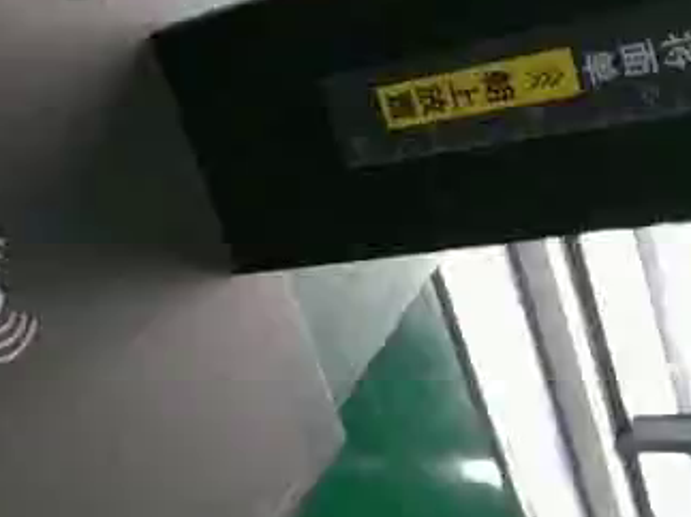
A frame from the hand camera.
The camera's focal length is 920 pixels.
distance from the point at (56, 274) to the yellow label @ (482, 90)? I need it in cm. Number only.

20.7

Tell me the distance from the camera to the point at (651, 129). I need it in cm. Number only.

39.2

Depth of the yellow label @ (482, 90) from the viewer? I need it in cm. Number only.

41.4

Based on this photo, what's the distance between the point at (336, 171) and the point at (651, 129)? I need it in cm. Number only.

14.8

